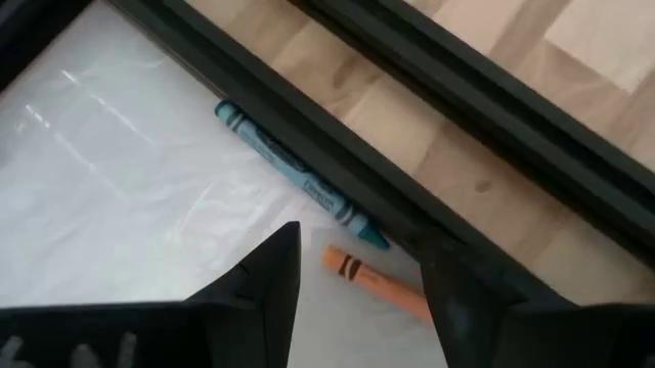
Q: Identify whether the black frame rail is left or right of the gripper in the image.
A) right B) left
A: B) left
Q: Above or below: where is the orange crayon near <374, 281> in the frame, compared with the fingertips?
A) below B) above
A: A) below
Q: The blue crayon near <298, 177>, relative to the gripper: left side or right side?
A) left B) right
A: A) left
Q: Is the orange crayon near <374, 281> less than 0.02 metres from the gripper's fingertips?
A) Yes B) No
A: B) No
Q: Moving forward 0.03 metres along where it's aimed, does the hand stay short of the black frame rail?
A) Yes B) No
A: A) Yes
